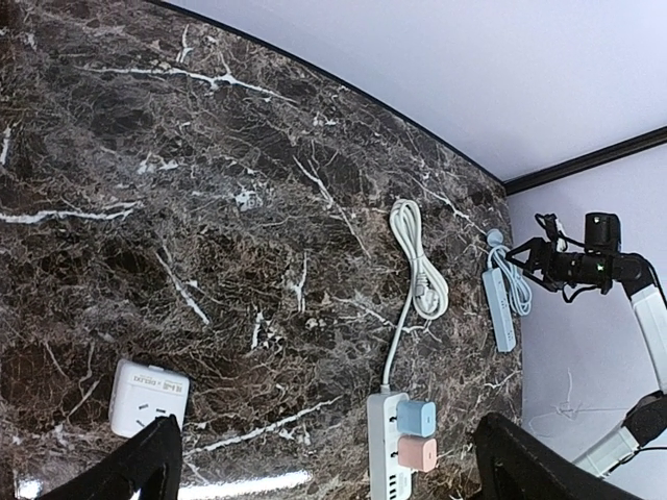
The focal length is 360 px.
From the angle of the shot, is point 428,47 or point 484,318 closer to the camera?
point 428,47

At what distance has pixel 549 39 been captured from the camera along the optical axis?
0.42 m

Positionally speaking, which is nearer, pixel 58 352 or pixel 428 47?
pixel 58 352

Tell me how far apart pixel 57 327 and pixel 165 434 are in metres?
0.24

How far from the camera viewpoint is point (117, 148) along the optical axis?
0.999ft

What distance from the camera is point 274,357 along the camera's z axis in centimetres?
36.7

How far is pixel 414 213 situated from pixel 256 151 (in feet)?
0.79

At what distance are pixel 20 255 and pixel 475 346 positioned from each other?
684 mm

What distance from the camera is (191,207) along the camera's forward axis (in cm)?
34.5

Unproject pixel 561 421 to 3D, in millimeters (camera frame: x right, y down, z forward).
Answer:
(575, 414, 670)

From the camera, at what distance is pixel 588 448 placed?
59.2cm

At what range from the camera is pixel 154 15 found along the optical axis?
1.146ft

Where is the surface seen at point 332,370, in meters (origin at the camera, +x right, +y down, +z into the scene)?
(0.009, 0.141, 0.408)

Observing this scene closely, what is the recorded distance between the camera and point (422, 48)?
1.579 ft

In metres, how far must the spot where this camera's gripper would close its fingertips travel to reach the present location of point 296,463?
0.32

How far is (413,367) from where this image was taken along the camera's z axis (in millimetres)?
494

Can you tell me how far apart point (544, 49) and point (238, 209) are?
538mm

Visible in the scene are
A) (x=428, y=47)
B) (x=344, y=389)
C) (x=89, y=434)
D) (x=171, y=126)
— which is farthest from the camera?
(x=428, y=47)

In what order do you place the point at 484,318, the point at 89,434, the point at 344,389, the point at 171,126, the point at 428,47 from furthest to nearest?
1. the point at 484,318
2. the point at 428,47
3. the point at 344,389
4. the point at 171,126
5. the point at 89,434

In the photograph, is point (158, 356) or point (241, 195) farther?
point (241, 195)

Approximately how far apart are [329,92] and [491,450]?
52.1 cm

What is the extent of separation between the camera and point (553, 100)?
55.7 cm

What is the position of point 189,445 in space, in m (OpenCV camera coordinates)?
(-0.129, 0.184, 0.288)

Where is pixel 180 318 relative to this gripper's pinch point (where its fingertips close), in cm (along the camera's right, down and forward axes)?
(-13.9, 0.9, 22.3)

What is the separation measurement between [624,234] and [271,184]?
811mm

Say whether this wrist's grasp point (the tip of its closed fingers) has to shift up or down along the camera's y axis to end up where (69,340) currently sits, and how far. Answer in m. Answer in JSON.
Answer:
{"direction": "down", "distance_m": 0.022}

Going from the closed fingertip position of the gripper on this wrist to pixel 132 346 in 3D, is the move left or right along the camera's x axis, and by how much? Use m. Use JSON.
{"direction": "left", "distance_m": 0.175}
